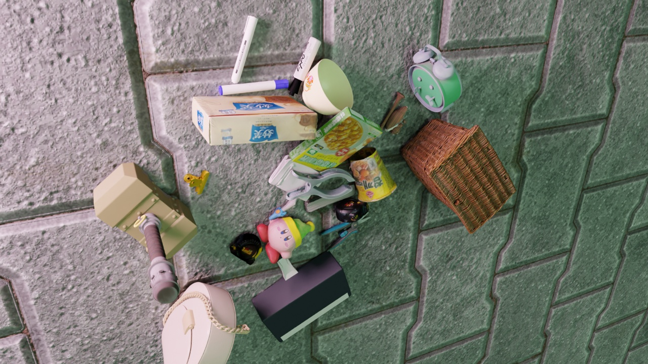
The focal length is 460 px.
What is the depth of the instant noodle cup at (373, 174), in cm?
111.3
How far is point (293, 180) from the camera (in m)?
1.05
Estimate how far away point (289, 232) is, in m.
1.05
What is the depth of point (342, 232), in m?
1.18
